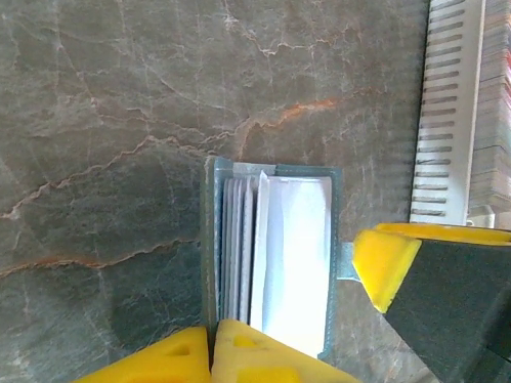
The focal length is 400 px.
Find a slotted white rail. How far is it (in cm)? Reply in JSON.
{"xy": [449, 83], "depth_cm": 30.3}
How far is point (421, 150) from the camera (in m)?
0.31
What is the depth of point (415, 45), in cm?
30.8
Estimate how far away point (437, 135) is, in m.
0.30
